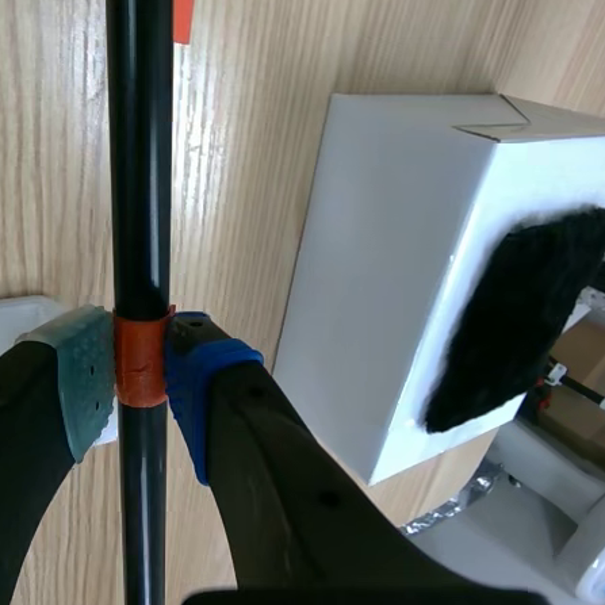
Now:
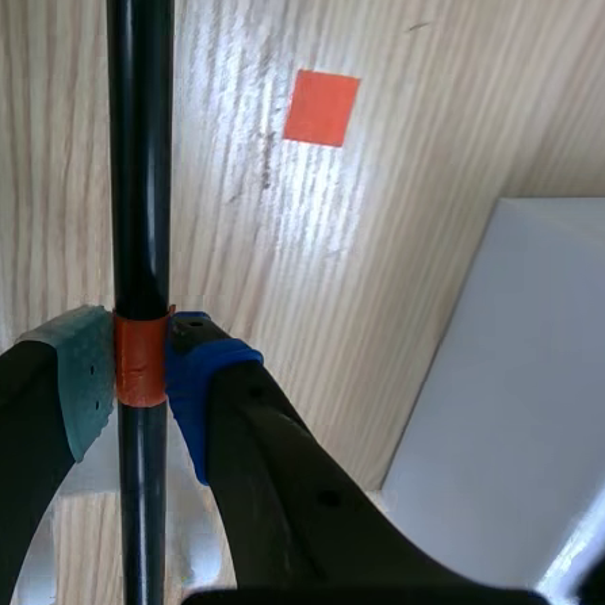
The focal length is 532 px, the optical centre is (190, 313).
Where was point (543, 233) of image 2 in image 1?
[365, 114]
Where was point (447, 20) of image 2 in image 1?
out of view
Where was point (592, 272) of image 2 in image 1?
[401, 138]
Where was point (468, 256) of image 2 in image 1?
[314, 148]
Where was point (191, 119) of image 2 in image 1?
[48, 15]
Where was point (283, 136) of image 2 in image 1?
hidden
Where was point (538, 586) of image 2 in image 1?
[393, 413]
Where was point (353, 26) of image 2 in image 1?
out of view
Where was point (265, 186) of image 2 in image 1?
hidden
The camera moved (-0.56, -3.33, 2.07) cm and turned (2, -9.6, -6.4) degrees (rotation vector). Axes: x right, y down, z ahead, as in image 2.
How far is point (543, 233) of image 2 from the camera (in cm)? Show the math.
In image 1: (365, 114)
Lens distortion: too large to triangulate
Depth ≈ 16.7 cm
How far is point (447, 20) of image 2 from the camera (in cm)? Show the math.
In image 1: out of view, so can't triangulate
Depth ≈ 14.5 cm
